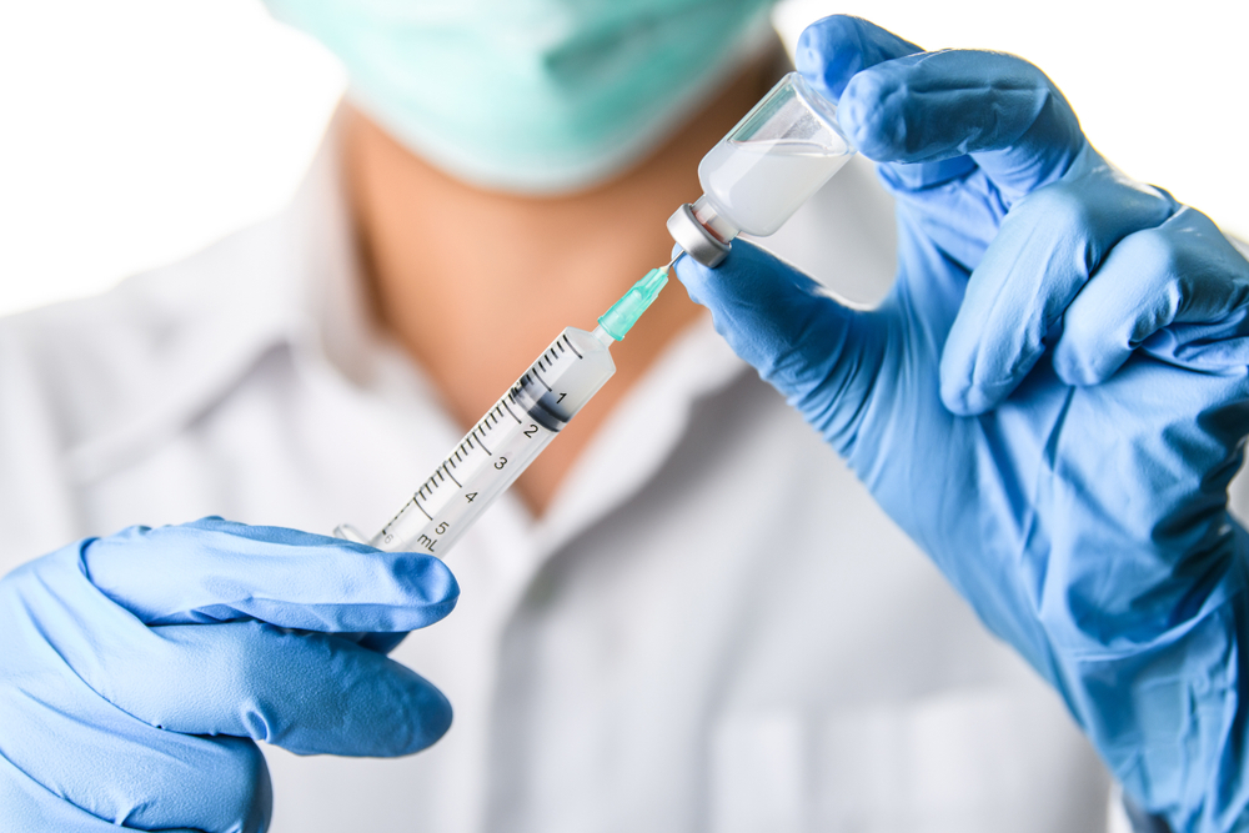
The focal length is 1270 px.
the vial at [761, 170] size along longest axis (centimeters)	4
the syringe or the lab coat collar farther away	lab coat collar
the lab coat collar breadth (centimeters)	9
